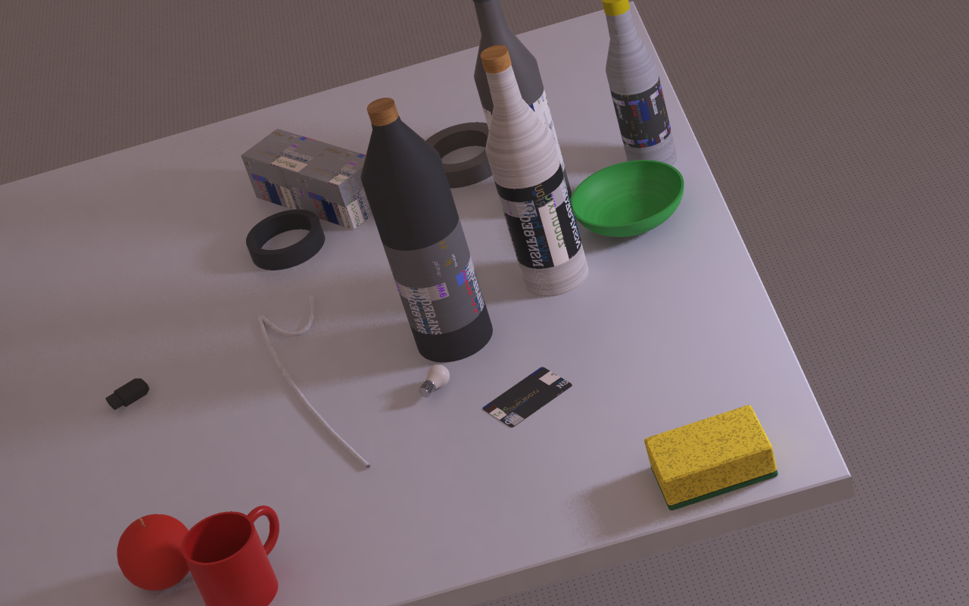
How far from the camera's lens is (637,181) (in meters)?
2.441

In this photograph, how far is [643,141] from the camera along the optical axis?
2446mm

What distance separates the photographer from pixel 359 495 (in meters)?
2.123

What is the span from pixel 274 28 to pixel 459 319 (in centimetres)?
295.8

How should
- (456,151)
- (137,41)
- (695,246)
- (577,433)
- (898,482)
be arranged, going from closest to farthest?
1. (577,433)
2. (695,246)
3. (456,151)
4. (898,482)
5. (137,41)

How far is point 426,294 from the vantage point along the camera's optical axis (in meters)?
2.216

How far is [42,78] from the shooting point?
16.954ft

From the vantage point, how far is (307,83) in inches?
188.72

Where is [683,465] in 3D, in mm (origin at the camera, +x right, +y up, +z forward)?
(192, -157, 1975)

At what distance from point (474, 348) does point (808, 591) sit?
1.036 meters

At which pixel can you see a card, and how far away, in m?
(527, 397), 2.184 m

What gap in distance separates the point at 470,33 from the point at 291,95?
0.443 m

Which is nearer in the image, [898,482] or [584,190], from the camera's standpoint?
[584,190]

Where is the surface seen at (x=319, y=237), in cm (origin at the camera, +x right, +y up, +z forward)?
(-20.3, 8.1, 252.1)

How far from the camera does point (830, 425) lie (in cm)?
337.7

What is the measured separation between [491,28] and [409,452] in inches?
20.16

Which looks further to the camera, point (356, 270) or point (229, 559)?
point (356, 270)

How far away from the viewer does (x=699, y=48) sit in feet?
14.689
